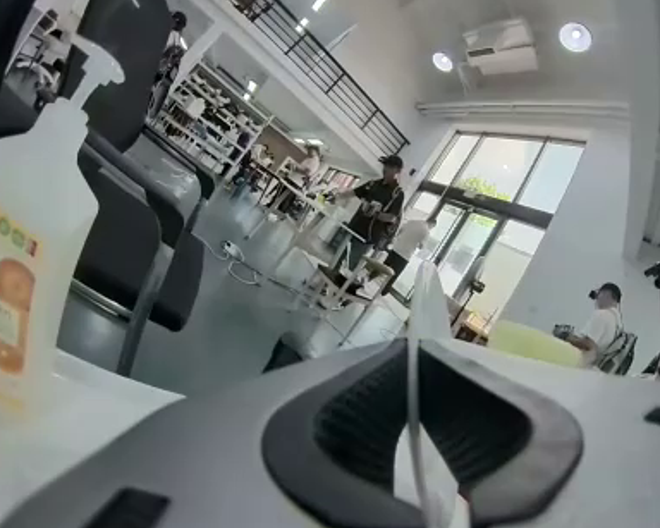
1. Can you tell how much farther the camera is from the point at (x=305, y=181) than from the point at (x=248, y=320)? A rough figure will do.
290cm
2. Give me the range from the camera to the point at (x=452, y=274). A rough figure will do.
433cm
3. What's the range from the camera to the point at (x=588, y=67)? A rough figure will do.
209cm
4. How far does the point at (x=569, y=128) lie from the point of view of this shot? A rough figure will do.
280cm
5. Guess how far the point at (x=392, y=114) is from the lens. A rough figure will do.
571cm
